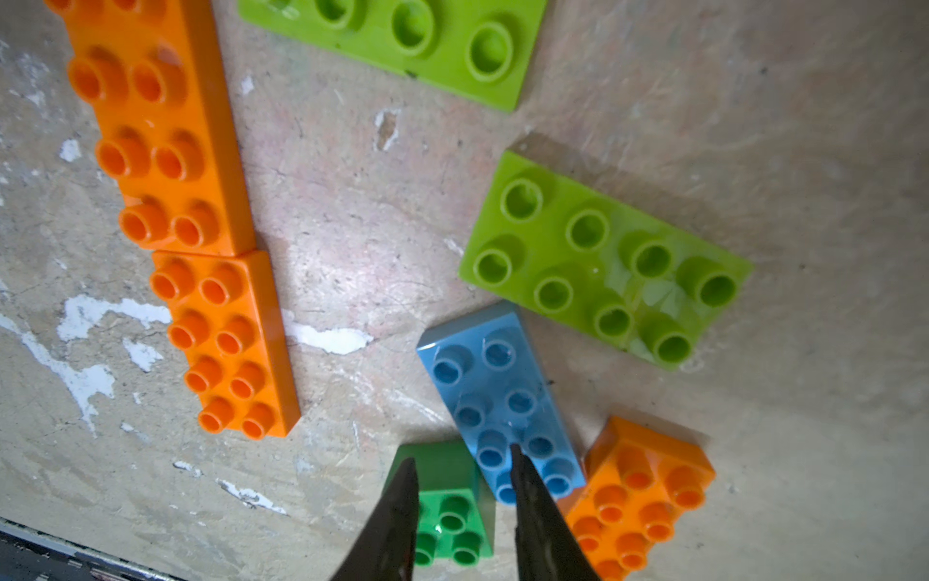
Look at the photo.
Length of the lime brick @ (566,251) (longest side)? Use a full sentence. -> Measured end to end, the lime brick @ (566,251) is approximately 0.063 m.
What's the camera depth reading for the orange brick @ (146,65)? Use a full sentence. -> From where the picture was taken, the orange brick @ (146,65) is about 0.074 m away.
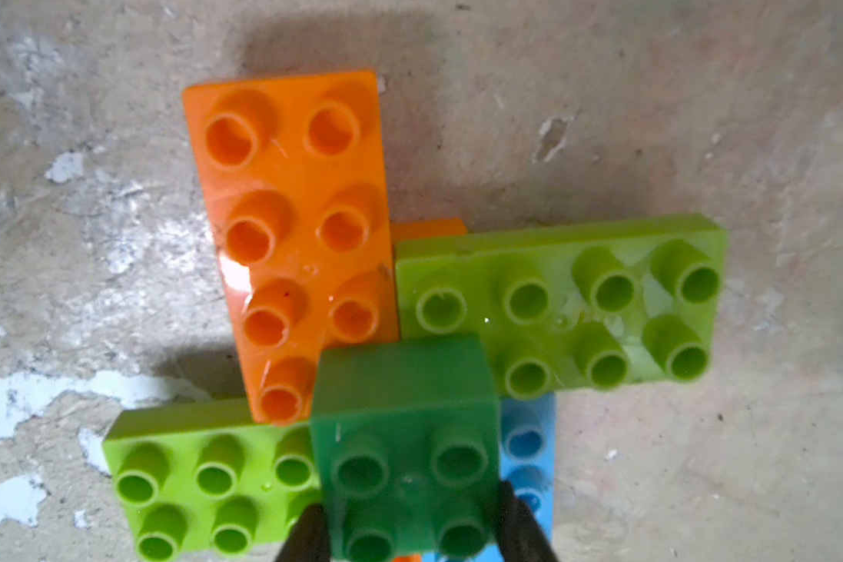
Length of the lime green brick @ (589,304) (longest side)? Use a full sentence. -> Measured end to end, the lime green brick @ (589,304) is approximately 0.060 m.
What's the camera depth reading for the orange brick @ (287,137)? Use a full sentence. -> From where the picture was taken, the orange brick @ (287,137) is about 0.087 m away.
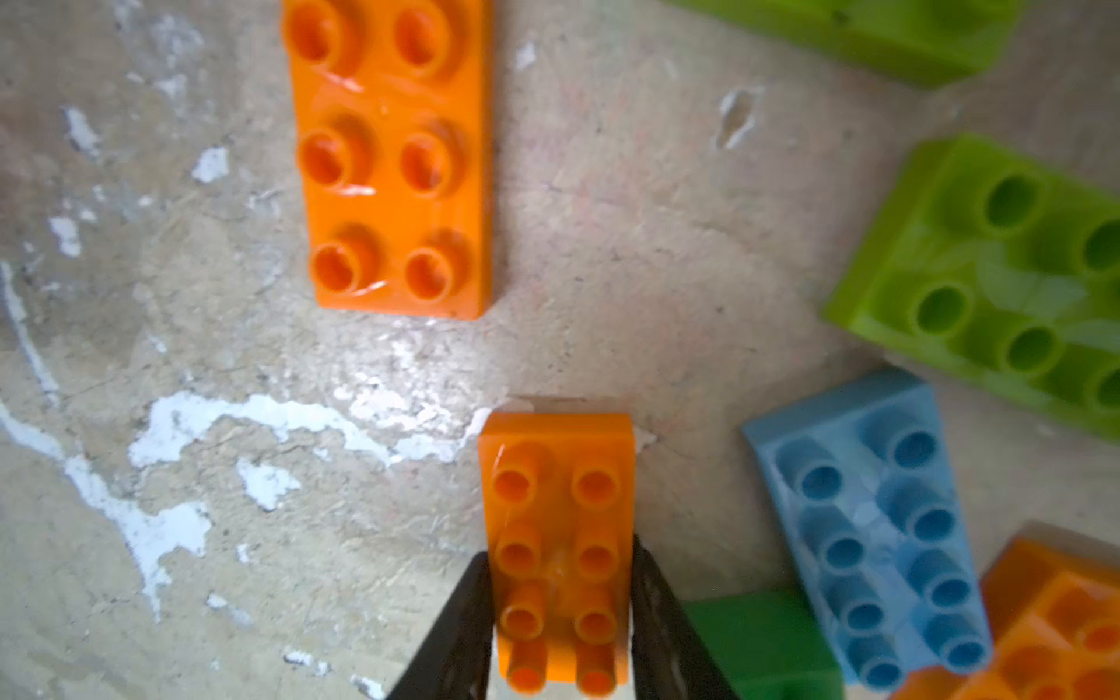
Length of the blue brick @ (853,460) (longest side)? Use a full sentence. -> Measured end to end, the blue brick @ (853,460) is approximately 0.065 m.
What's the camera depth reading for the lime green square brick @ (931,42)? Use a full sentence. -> From where the picture was taken, the lime green square brick @ (931,42) is about 0.056 m away.
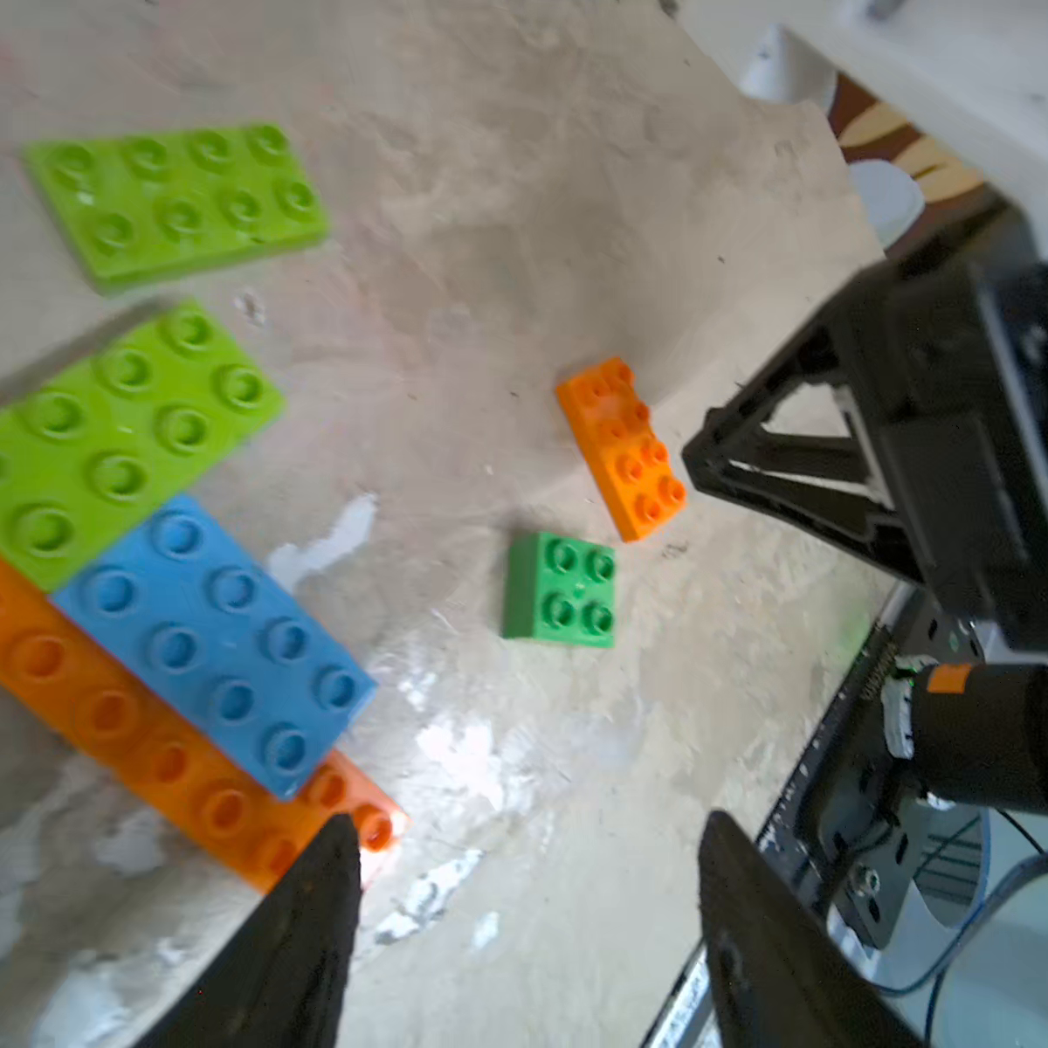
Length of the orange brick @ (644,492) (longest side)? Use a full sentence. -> Measured end to end, the orange brick @ (644,492) is approximately 0.063 m.
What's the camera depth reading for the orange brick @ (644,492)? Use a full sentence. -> From where the picture was taken, the orange brick @ (644,492) is about 0.229 m away.
